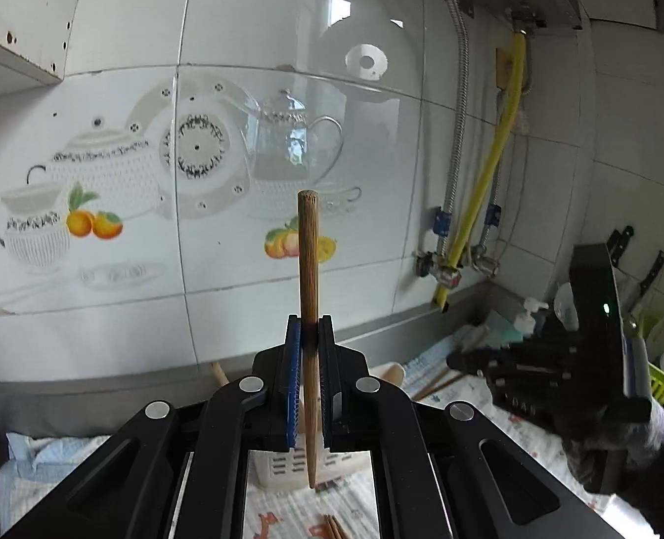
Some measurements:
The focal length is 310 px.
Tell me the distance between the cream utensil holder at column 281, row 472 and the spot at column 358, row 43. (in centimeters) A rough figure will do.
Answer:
around 53 cm
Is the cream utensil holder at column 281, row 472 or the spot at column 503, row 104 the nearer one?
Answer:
the cream utensil holder at column 281, row 472
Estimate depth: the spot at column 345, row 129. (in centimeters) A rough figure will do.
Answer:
around 34 cm
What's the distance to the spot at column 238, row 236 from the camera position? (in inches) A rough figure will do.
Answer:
around 13 in
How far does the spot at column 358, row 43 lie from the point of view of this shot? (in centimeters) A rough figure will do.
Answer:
around 30 cm
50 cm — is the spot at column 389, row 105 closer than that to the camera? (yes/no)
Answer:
yes
